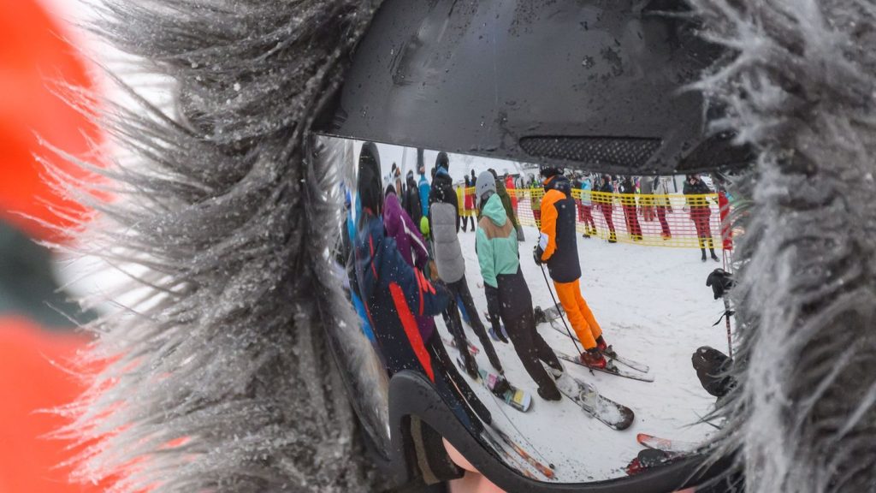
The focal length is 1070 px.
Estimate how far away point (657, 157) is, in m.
0.278
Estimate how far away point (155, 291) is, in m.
0.356
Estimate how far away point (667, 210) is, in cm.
28.0
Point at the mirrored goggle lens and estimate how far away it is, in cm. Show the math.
Location: (542, 304)
Endpoints: (346, 209), (725, 388)
Span in pixels = sqrt((725 - 346)^2 + (388 - 209)^2) = 419 px
Real span ≈ 12.0 cm
Distance from the camera = focal length * real span / span in pixels = 1070 * 12.0 / 419 = 30.6 cm
